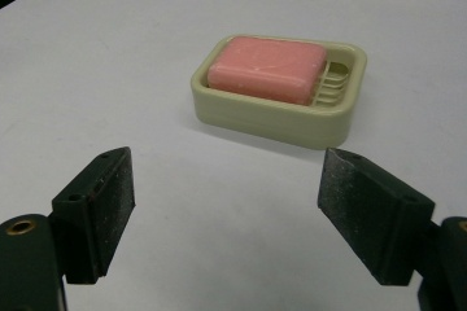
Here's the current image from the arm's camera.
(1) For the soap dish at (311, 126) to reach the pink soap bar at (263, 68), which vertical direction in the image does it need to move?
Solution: Up.
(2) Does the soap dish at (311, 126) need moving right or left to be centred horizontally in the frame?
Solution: Left.
